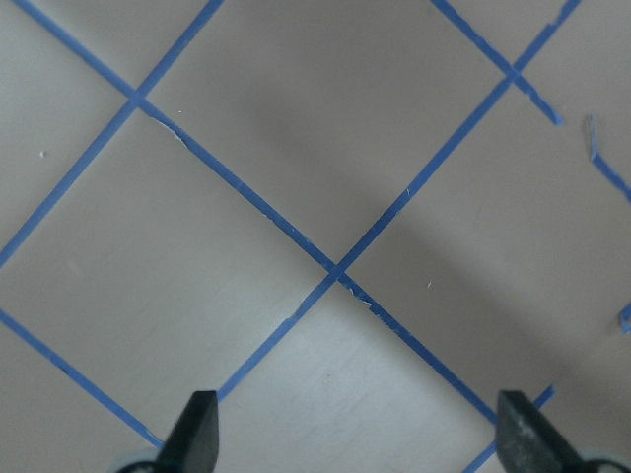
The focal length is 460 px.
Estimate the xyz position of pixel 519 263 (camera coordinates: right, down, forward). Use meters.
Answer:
(0.192, 0.027, 0.439)

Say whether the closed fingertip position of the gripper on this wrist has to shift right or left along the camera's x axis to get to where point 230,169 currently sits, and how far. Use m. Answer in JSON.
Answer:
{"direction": "left", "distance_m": 0.094}

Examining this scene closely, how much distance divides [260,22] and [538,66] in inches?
10.11

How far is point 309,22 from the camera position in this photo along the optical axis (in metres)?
0.41

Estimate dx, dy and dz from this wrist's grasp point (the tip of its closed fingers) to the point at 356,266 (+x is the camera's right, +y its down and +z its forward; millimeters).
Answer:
(23, -29, 272)

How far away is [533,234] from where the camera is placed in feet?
1.43

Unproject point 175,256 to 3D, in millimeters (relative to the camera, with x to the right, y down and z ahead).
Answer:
(-134, 20, 426)

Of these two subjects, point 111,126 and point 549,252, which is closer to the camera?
point 111,126

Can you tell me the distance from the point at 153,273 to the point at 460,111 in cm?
32.3

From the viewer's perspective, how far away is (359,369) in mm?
444

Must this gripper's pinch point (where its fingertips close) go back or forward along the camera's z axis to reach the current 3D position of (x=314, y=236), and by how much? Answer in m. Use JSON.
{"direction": "forward", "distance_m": 0.267}

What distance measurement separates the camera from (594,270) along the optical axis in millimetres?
443

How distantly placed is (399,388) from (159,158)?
0.32 meters

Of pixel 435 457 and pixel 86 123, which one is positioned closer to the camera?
pixel 86 123

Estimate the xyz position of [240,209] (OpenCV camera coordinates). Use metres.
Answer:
(-0.074, -0.024, 0.423)

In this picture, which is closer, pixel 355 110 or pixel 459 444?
pixel 355 110

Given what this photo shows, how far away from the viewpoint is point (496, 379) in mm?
450

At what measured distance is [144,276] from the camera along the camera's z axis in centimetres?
42.7

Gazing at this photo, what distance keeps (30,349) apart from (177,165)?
0.23 metres

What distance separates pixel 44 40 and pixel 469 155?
395 millimetres

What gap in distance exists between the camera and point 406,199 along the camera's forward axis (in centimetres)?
42.7

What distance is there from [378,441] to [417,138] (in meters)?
0.30

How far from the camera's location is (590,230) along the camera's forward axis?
0.44 metres

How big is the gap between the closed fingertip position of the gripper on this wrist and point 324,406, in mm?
307

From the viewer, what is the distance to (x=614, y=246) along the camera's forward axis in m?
0.44
